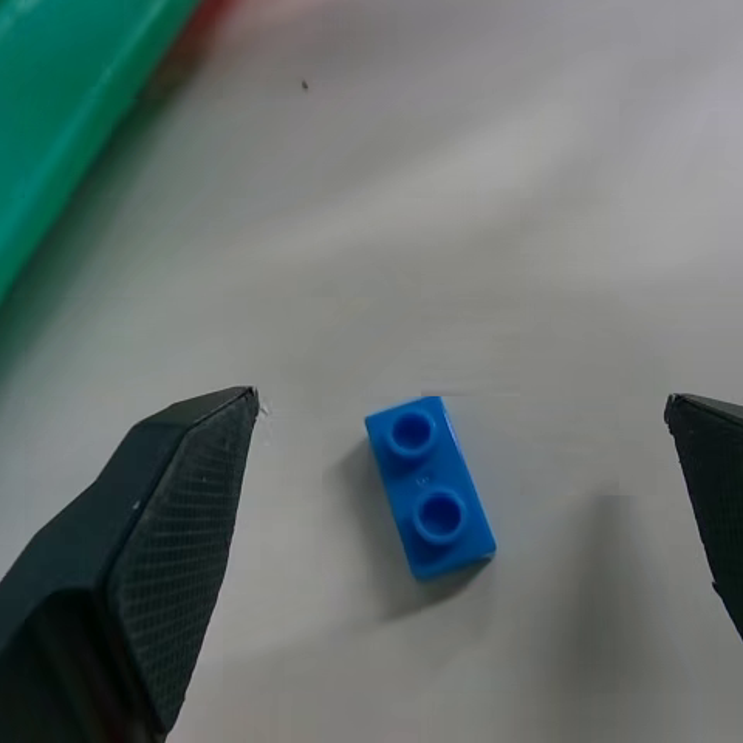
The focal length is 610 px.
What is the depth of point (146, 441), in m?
0.072
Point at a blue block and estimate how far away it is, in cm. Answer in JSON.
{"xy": [429, 486], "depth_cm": 12.2}
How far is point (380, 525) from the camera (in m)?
0.127
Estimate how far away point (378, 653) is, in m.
0.113
